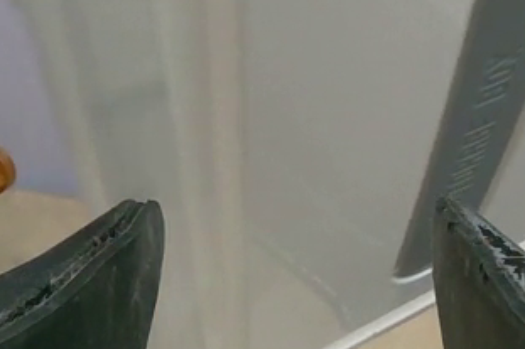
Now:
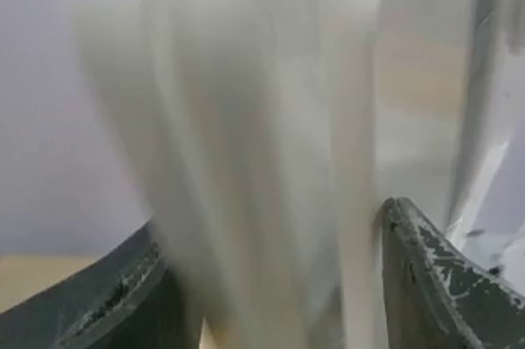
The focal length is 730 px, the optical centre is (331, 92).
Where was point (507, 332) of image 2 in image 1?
on the gripper
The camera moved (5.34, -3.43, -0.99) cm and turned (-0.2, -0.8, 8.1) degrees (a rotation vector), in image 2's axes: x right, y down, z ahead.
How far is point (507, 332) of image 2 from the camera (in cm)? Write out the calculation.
In image 1: it moves with the camera, so can't triangulate
Depth by eye ≈ 8.0 cm
